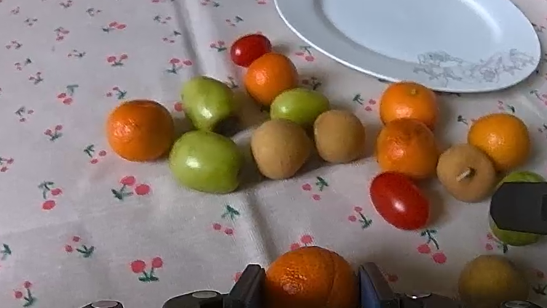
Input: If a divider were set up midway between the orange located at 309,287 and the red tomato located at 401,204, which compartment would the red tomato located at 401,204 end up in, from the camera's view: left or right?
Output: Right.
Input: Under the convention that brightness falls off with distance from the lens in a depth image, which object shows up more dimly, the brown fruit located at 466,170 or the orange located at 309,287?
Output: The brown fruit.
Input: In a top-to-bottom list of what's in the photo, would the orange located at 309,287 be placed after the brown fruit located at 466,170?
Output: Yes.
Input: If the photo were rotated a quarter turn clockwise, would the white plate located at 391,15 end up nearer the bottom or top?
Output: Bottom.
Input: Counting objects from the left edge of the photo, would the brown fruit located at 466,170 be counted before the orange located at 309,287?
Output: No.
Input: To get the red tomato located at 401,204 more centred, should the arm rotate the camera a bit right?
Output: Yes.
